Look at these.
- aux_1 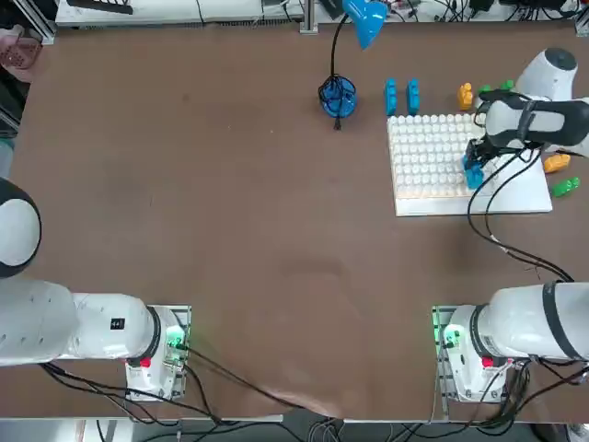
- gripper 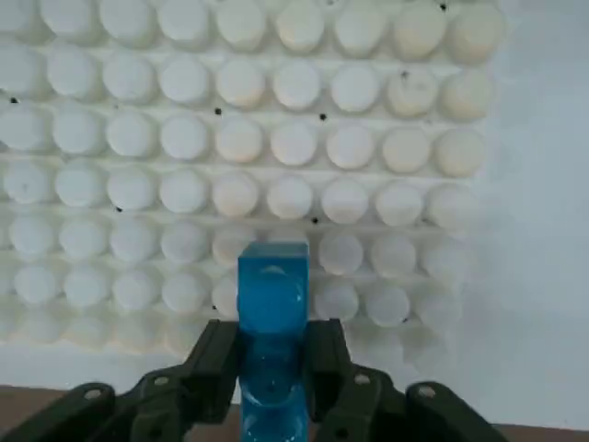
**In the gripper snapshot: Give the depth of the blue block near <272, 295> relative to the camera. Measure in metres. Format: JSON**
{"answer_m": 0.131}

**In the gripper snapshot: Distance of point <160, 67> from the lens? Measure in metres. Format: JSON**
{"answer_m": 0.199}

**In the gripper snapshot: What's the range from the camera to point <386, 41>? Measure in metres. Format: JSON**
{"answer_m": 0.194}

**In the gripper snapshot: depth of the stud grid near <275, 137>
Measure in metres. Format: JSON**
{"answer_m": 0.199}

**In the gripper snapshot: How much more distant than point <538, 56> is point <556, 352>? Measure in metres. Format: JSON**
{"answer_m": 0.037}

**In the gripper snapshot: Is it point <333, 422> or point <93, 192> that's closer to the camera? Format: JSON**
{"answer": "point <333, 422>"}

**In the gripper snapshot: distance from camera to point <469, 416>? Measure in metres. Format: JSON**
{"answer_m": 0.085}

